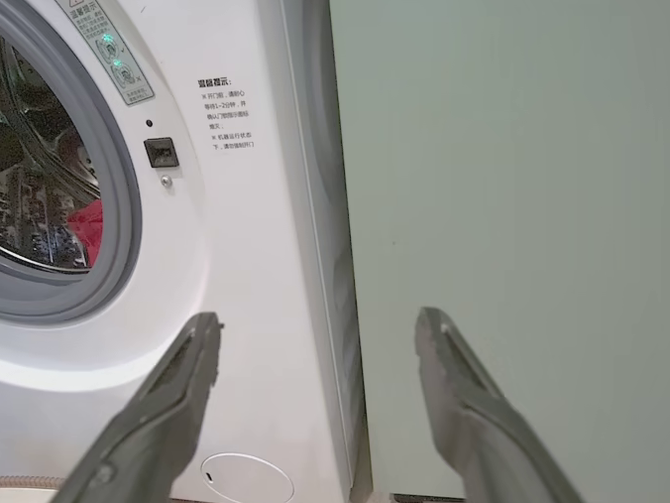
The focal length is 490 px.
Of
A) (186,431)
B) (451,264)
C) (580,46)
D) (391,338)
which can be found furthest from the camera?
(391,338)

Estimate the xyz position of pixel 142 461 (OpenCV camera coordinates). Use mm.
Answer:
(-27, 30, 67)

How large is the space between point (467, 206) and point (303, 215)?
11.4cm

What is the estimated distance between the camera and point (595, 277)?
0.350 m

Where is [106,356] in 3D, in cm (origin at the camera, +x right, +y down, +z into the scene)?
(-23.5, 10.9, 48.8)

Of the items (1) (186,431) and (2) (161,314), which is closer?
(1) (186,431)

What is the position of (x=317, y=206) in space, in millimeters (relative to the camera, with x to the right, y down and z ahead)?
(-13, -32, 355)

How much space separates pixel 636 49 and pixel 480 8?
8.9 cm

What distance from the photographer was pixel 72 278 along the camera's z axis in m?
0.502

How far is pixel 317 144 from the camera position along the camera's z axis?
1.082 feet

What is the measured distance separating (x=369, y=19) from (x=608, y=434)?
405 millimetres

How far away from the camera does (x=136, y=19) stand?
0.279m

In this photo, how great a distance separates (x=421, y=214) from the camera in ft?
1.107

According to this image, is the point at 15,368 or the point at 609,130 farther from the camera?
the point at 15,368

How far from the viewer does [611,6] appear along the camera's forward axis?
257 millimetres

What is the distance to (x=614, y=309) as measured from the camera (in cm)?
36.3

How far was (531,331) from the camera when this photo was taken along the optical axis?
1.258 feet

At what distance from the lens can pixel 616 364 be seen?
1.285 feet

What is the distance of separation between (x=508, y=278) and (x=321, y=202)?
147 millimetres

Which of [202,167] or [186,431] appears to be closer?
[186,431]

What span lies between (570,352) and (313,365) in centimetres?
20.9

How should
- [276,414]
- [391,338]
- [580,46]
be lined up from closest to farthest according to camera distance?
[580,46], [391,338], [276,414]

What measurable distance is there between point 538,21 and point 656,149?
109mm
